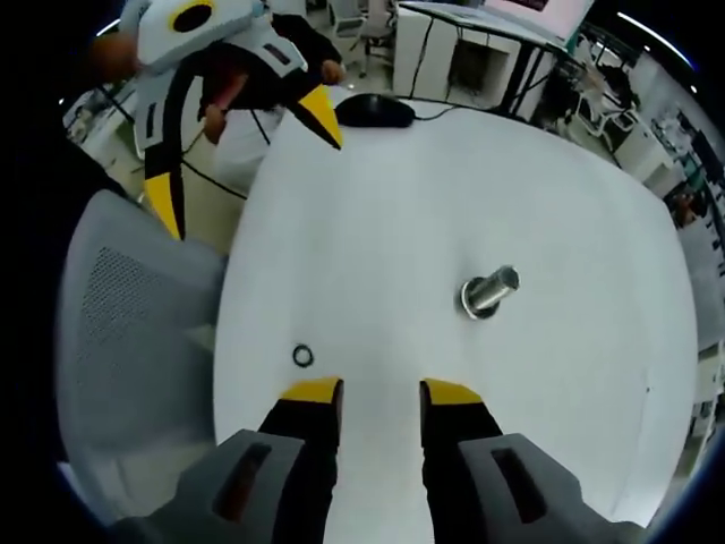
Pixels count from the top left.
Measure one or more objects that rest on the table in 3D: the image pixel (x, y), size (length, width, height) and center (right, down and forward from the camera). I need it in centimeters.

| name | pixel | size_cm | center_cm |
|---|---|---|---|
| silver metal cylinder | [479, 297] | [3.2, 2.7, 6.6] | [9.3, 1.6, 16.4] |

